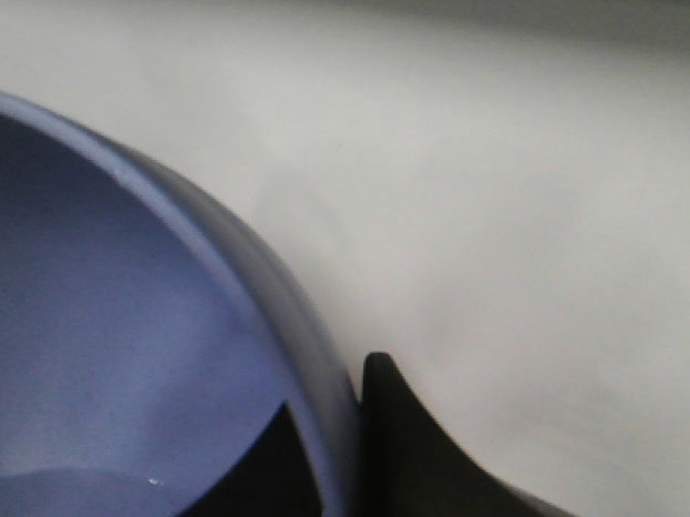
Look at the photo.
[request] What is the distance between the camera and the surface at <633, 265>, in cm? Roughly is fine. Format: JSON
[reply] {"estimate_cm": 27}
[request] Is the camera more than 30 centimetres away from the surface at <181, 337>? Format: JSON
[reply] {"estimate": false}
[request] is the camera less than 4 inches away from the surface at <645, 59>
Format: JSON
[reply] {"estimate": false}
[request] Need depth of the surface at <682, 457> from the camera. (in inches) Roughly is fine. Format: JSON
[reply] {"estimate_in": 12}
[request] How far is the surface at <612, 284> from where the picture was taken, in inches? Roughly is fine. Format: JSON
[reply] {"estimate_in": 11}
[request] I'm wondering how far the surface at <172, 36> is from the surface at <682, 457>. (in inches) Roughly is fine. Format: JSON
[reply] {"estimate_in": 15}
